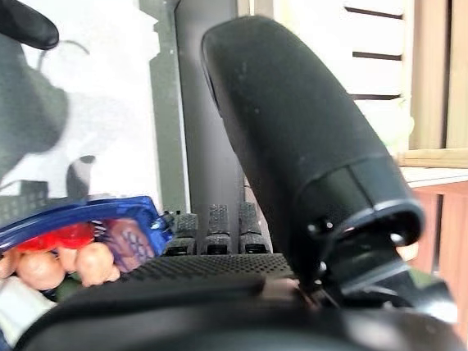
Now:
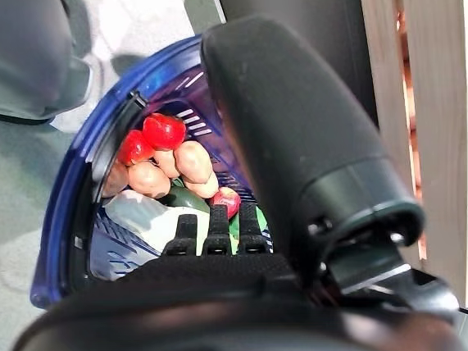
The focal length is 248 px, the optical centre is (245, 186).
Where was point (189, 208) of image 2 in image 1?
hidden
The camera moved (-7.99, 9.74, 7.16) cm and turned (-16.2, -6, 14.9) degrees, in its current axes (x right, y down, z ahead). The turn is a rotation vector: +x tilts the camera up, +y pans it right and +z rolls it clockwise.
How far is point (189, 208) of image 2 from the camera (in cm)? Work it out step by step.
In image 1: hidden, so can't triangulate
Depth ≈ 41.2 cm
